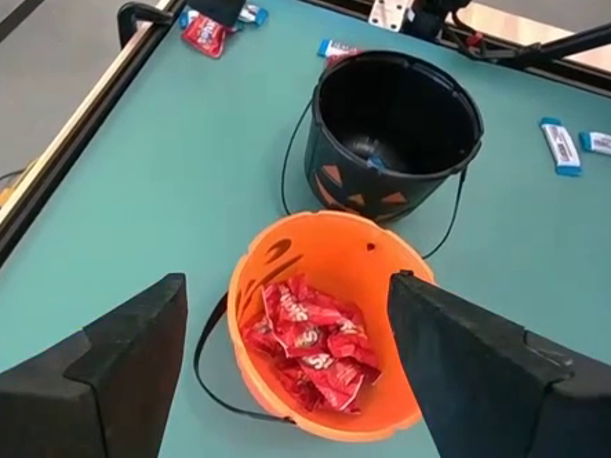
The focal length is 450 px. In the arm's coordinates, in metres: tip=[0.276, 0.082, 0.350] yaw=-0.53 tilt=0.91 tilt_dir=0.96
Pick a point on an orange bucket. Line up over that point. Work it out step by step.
Orange bucket: pixel (322, 334)
Where the gripper would land: (226, 439)
Gap right in the image ≈ 0.088 m
Gap up in the image ≈ 0.086 m
Image right, in the arm's axes = (cos(yaw), sin(yaw)) = (cos(-0.53), sin(-0.53)) = (0.863, -0.506)
Image up, in the arm's axes = (-sin(yaw), cos(yaw)) = (0.506, 0.863)
Move = gap right × image right + gap up × image up = 0.088 × (0.863, -0.506) + 0.086 × (0.506, 0.863) = (0.119, 0.030) m
Goal = tip + move = (0.276, 0.082) + (0.119, 0.030) = (0.395, 0.112) m
Length of the move = √(0.119² + 0.030²) = 0.123 m
Lined up before moving (within 0.02 m)? 0.123 ≥ 0.02, so no
